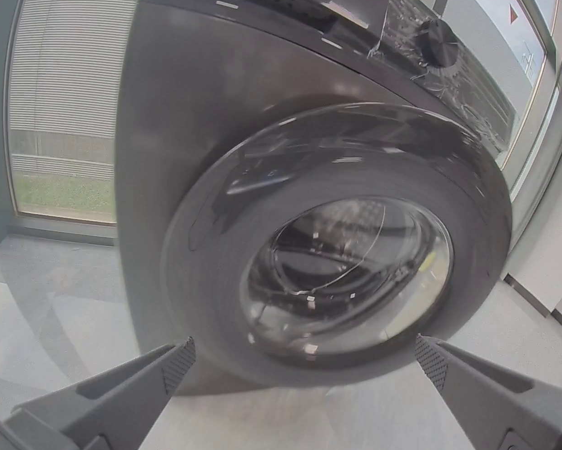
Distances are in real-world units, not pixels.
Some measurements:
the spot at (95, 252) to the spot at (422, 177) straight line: 1.046 m
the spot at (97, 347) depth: 0.504 m
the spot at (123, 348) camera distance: 0.535 m
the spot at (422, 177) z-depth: 0.214 m
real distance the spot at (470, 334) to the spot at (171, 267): 1.412 m
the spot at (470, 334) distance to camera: 0.941 m
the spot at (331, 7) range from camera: 0.152 m
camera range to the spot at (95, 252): 0.783 m
